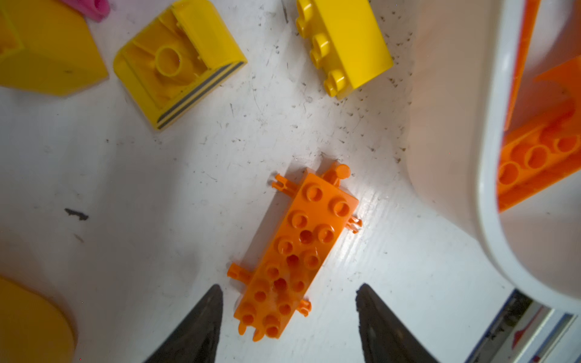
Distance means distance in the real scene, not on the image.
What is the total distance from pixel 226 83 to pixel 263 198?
0.07 meters

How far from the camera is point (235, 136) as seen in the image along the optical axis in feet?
0.41

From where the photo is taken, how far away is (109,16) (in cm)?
11.4

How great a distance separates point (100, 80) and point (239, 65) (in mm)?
84

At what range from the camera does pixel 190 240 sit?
13.6cm

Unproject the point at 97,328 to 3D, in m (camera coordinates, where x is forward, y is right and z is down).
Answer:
(0.150, -0.141, 0.104)

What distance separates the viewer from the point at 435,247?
0.13 m

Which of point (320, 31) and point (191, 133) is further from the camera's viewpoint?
point (191, 133)

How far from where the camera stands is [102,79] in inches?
4.56

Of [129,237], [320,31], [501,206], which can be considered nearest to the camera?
[320,31]

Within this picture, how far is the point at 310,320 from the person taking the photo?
5.74 inches

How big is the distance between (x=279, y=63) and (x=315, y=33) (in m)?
0.03

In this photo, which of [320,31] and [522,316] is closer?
[320,31]

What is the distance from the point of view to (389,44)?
0.11 m

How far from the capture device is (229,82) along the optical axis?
0.12 m

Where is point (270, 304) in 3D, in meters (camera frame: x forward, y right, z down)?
(0.122, -0.011, 0.071)

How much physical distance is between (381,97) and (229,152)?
95 mm
